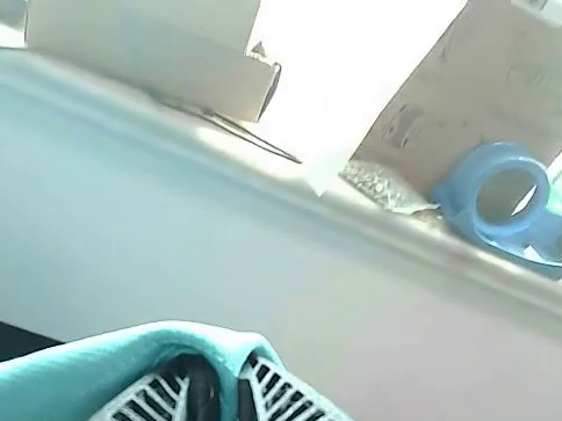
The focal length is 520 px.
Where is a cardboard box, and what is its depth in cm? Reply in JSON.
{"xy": [530, 87], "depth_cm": 49.5}
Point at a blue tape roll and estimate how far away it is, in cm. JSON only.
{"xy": [495, 209], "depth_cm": 54.6}
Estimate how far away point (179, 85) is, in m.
0.445
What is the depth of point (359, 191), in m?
0.482
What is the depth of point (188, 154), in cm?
44.6
